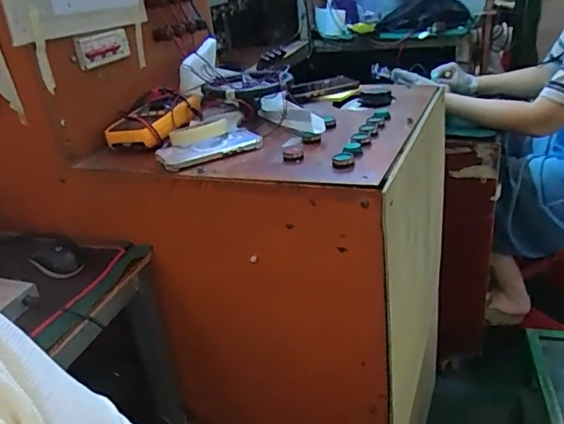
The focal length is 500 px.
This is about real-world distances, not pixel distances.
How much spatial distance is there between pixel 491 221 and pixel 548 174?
18.0cm

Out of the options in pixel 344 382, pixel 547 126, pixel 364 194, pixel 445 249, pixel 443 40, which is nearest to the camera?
pixel 364 194

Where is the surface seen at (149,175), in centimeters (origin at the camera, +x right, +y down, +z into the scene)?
(-19.4, -5.3, 72.7)

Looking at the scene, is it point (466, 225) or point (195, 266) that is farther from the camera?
point (466, 225)

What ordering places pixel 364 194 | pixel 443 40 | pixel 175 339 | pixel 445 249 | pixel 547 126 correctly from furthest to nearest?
pixel 443 40, pixel 445 249, pixel 547 126, pixel 175 339, pixel 364 194

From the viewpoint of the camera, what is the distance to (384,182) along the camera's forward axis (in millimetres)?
603

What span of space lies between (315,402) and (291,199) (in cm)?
33.9

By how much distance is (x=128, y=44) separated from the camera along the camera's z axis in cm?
84.7

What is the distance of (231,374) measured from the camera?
0.813 meters

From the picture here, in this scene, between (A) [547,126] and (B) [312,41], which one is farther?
(B) [312,41]

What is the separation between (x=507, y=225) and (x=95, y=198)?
0.979 meters

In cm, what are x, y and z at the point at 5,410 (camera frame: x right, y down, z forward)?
(-11.1, 8.0, 20.0)

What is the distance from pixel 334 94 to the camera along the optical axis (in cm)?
97.3

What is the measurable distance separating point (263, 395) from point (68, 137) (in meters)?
0.506

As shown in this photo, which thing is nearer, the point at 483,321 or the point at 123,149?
the point at 123,149

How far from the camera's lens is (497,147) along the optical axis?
41.08 inches

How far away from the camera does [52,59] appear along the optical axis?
725 millimetres

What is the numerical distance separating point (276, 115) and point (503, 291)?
887 millimetres

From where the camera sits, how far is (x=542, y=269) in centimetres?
163.4

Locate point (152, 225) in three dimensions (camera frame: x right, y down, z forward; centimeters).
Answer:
(-20.0, 2.2, 77.0)

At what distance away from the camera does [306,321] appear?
726mm

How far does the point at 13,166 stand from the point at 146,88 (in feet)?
0.864

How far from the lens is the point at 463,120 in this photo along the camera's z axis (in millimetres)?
1182
